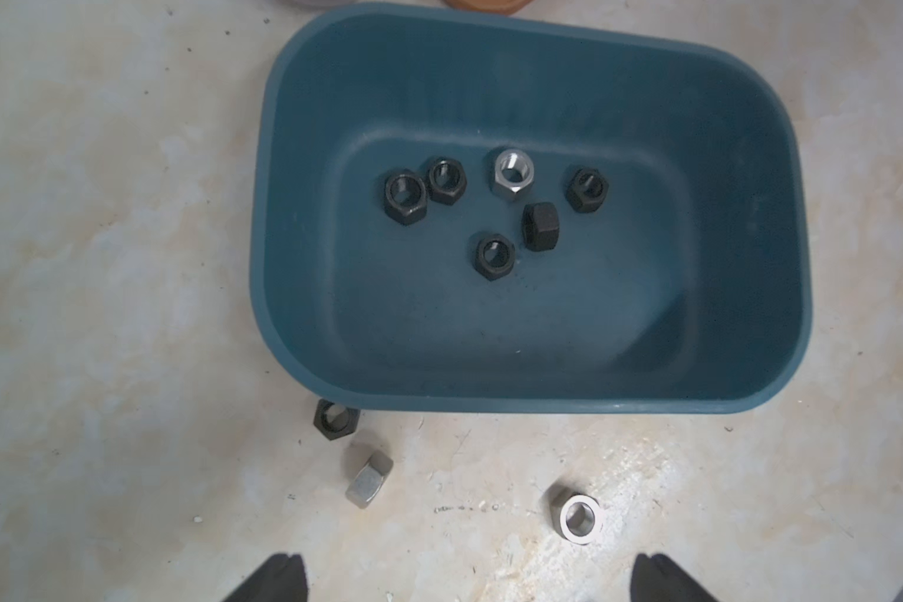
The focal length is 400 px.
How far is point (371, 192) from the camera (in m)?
0.22
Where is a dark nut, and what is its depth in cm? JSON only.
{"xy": [586, 191], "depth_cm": 23.6}
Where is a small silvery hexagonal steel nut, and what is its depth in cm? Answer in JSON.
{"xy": [511, 164], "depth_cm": 23.1}
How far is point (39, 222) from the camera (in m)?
0.20
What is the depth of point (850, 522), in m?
0.24
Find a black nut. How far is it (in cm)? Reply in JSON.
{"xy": [405, 196], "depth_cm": 22.4}
